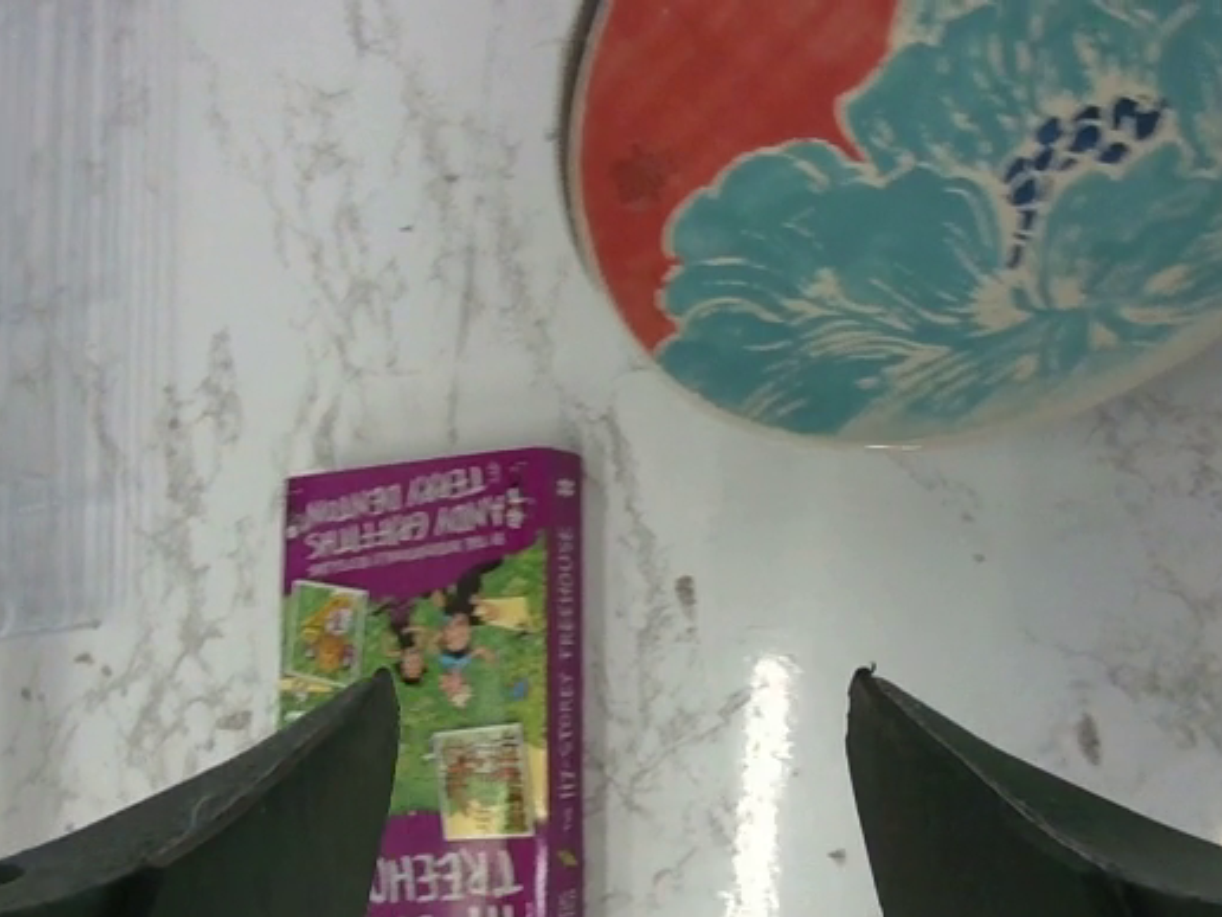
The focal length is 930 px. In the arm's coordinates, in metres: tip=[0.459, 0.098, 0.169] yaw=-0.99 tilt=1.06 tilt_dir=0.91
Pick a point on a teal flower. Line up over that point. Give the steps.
Teal flower: pixel (1076, 178)
Going straight down, the gripper lands at: (872, 686)
Error right in the image ≈ 0.066 m
Error up in the image ≈ 0.123 m
Image right, in the arm's axes = (cos(yaw), sin(yaw)) = (cos(-0.99), sin(-0.99)) = (0.549, -0.836)
Image up, in the arm's axes = (-sin(yaw), cos(yaw)) = (0.836, 0.549)
Move = error right · image right + error up · image up = 0.066 · (0.549, -0.836) + 0.123 · (0.836, 0.549) = (0.139, 0.012) m
Target = tip + move = (0.459, 0.098) + (0.139, 0.012) = (0.598, 0.110) m
Distance to move = √(0.139² + 0.012²) = 0.140 m
Lined up before moving (within 0.02 m)? 0.140 ≥ 0.02, so no
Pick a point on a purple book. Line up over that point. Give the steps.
Purple book: pixel (429, 569)
Going straight down, the gripper lands at: (872, 686)
Error right in the image ≈ -0.153 m
Error up in the image ≈ 0.042 m
Image right, in the arm's axes = (cos(yaw), sin(yaw)) = (cos(-0.99), sin(-0.99)) = (0.549, -0.836)
Image up, in the arm's axes = (-sin(yaw), cos(yaw)) = (0.836, 0.549)
Move = error right · image right + error up · image up = -0.153 · (0.549, -0.836) + 0.042 · (0.836, 0.549) = (-0.049, 0.151) m
Target = tip + move = (0.459, 0.098) + (-0.049, 0.151) = (0.410, 0.249) m
Distance to move = √((-0.049)² + 0.151²) = 0.159 m
Lined up before moving (within 0.02 m)? 0.159 ≥ 0.02, so no
